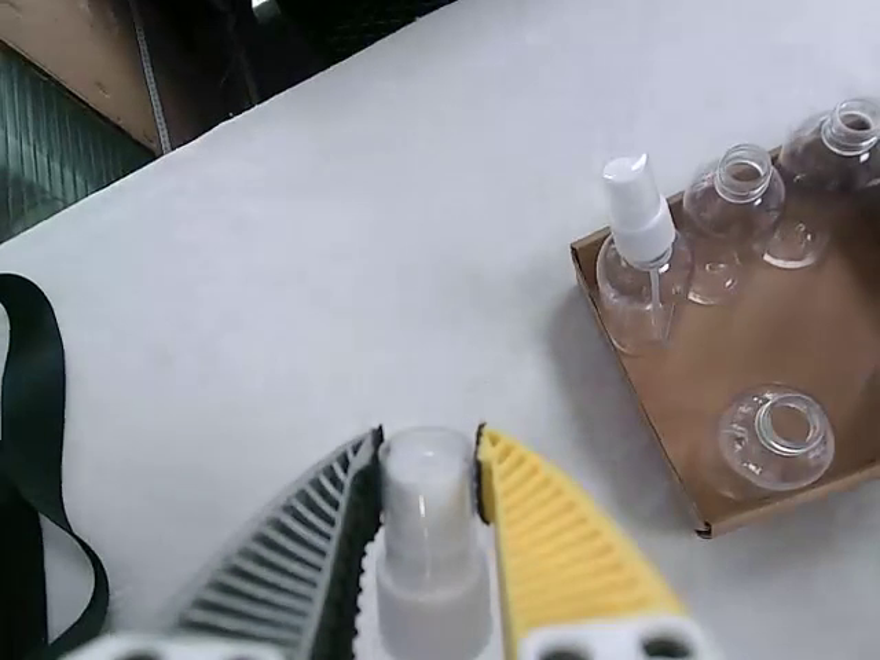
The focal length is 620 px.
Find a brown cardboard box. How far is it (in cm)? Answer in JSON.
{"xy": [799, 329], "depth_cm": 33.2}
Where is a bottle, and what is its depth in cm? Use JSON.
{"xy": [734, 198], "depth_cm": 28.8}
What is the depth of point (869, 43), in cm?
37.1
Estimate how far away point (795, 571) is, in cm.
30.1
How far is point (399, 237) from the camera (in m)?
0.40
